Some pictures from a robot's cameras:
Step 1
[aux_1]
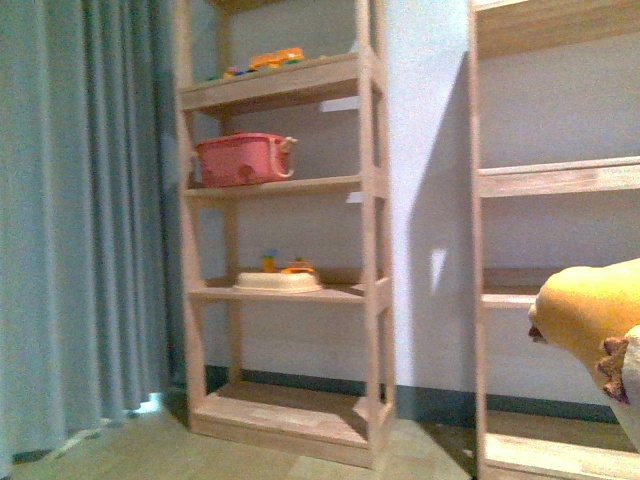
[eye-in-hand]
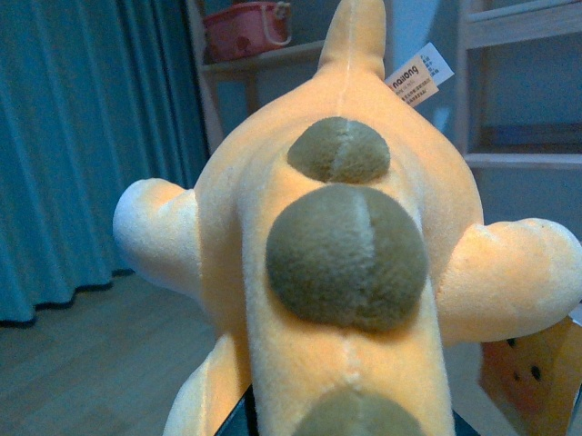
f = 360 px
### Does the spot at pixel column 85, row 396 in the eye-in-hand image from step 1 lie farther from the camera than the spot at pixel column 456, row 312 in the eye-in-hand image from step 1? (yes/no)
yes

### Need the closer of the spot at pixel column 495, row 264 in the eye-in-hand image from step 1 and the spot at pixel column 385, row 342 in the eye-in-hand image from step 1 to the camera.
the spot at pixel column 385, row 342 in the eye-in-hand image from step 1

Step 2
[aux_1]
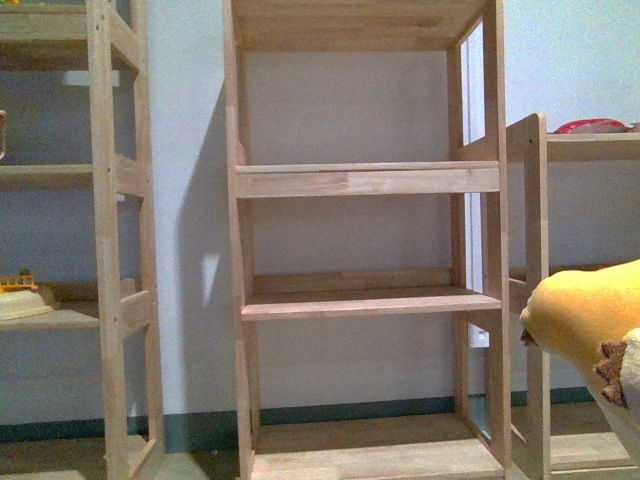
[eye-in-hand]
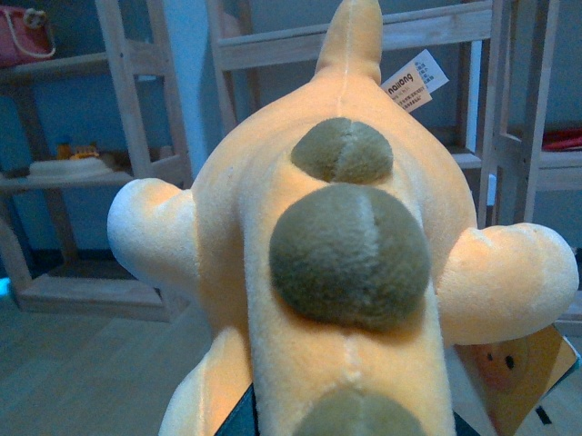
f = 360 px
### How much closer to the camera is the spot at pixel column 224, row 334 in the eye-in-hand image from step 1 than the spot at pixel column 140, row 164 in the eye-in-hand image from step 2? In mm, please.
847mm

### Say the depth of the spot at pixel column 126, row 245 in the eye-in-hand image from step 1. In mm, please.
129mm

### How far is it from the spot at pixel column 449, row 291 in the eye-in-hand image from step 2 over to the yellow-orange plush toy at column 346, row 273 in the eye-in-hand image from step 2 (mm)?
80mm

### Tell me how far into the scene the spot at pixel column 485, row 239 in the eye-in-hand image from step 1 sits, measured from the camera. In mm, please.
115mm

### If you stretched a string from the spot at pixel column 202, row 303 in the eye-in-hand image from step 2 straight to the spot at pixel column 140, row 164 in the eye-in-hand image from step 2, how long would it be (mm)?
928mm

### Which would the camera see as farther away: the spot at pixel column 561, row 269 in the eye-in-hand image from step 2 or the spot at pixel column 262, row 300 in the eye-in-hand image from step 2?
the spot at pixel column 561, row 269 in the eye-in-hand image from step 2

